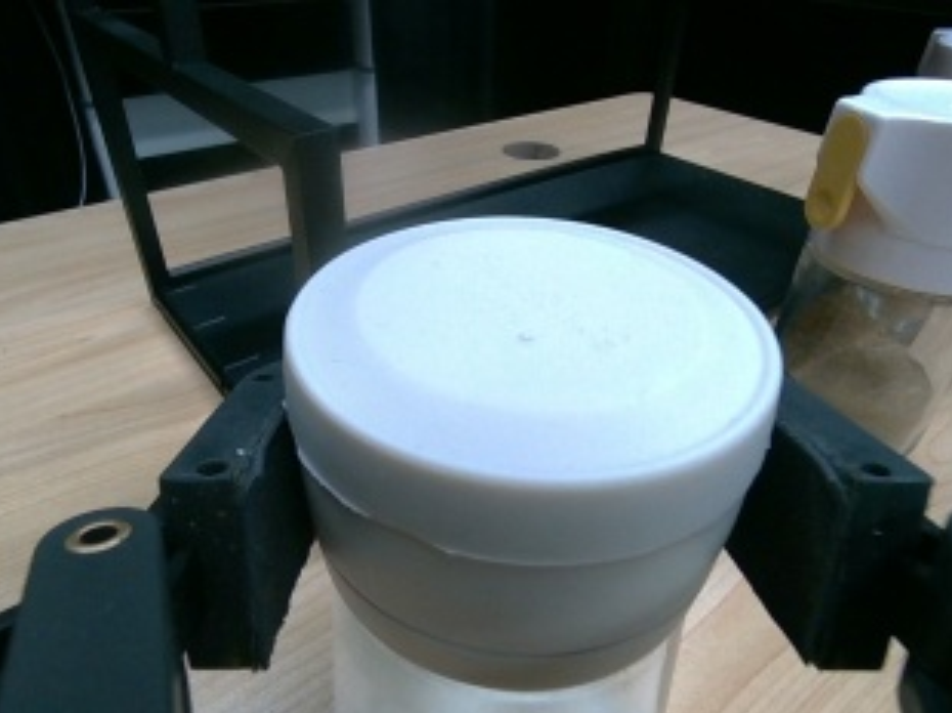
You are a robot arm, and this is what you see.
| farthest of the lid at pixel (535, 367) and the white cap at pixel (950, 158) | white cap |
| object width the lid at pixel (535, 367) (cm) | 4.7 |
